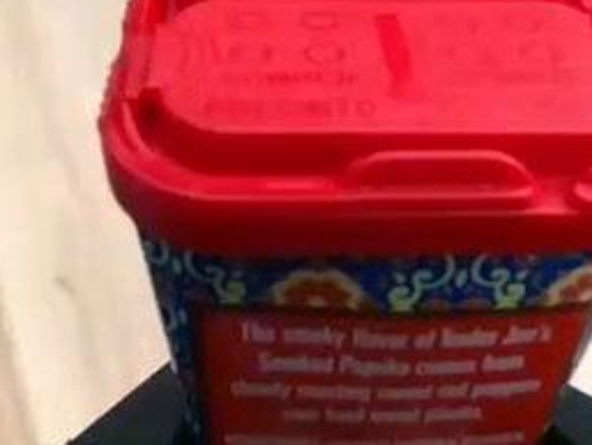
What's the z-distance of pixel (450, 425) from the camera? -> Roughly 2.8 inches from the viewpoint.
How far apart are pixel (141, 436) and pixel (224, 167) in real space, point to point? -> Looks like 1.4 inches.
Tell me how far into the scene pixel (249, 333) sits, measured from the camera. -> Estimated at 2.4 inches.
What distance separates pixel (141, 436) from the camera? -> Depth: 2.9 inches.
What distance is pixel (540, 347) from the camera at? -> Maybe 2.5 inches.
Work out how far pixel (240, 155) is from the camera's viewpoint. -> Roughly 2.1 inches.
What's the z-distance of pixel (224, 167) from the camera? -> 2.1 inches, roughly.
